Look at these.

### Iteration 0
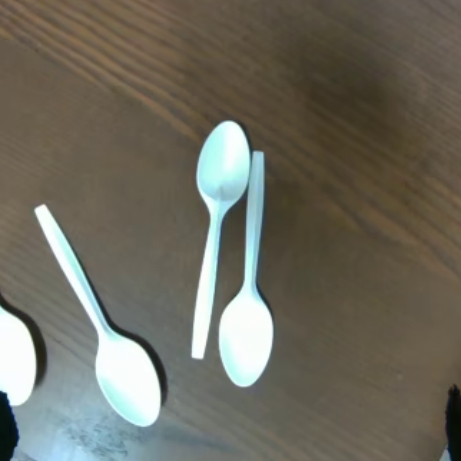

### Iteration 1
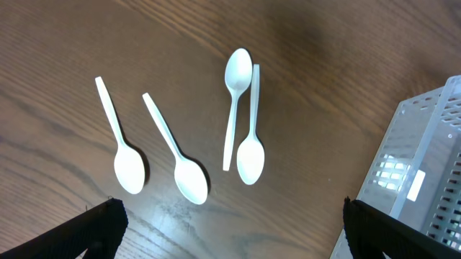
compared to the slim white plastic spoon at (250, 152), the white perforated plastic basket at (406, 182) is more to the right in this shot.
